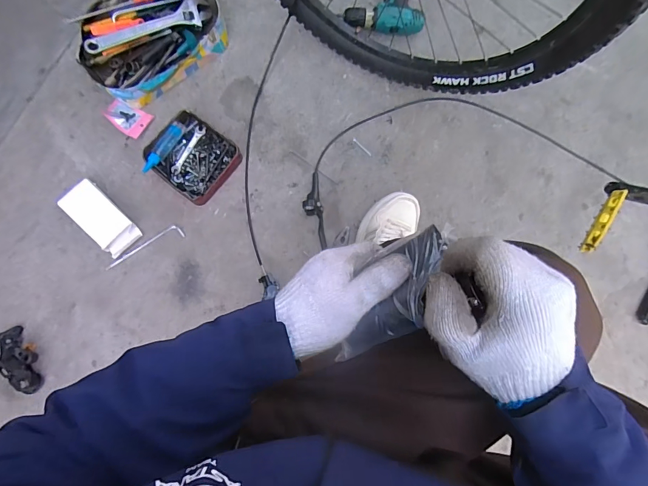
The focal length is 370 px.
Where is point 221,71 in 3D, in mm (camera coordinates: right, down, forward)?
(-236, -394, 860)

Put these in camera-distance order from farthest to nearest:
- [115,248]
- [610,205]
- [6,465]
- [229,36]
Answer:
[229,36], [115,248], [610,205], [6,465]

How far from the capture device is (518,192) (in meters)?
0.877

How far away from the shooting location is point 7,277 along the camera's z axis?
785 millimetres

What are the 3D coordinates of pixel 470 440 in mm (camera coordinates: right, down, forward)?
(142, 191, 361)

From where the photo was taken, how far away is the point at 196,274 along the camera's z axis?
814 mm

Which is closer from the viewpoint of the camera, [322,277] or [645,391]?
[322,277]

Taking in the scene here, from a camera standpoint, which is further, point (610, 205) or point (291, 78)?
point (291, 78)

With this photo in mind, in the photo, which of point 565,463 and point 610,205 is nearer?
point 565,463

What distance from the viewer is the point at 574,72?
0.901 m

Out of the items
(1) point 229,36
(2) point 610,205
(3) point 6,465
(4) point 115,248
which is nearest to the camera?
(3) point 6,465

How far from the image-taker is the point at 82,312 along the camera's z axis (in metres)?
0.781

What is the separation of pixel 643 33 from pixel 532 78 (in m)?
0.543

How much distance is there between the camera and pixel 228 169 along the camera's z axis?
2.676 feet

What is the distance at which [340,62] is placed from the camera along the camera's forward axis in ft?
2.900

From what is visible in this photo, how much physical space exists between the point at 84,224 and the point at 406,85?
762mm

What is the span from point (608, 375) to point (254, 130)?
0.977 meters

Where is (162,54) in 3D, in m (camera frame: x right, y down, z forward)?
(-0.352, -0.411, 0.815)

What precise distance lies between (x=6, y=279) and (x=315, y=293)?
0.805 meters

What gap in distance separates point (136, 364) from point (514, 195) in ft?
2.808

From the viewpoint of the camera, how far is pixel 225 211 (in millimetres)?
829

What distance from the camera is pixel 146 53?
806 millimetres

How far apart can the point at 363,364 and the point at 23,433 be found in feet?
0.866
